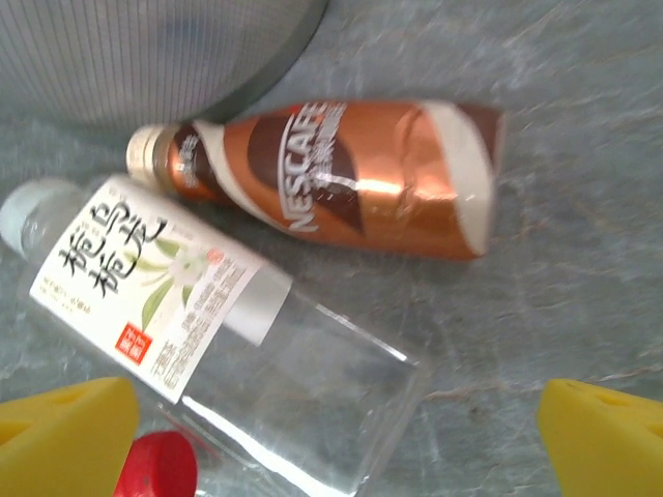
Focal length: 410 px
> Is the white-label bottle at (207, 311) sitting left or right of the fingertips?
left
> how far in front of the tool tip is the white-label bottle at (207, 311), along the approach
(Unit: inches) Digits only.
2
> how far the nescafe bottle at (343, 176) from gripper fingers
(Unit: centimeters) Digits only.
7
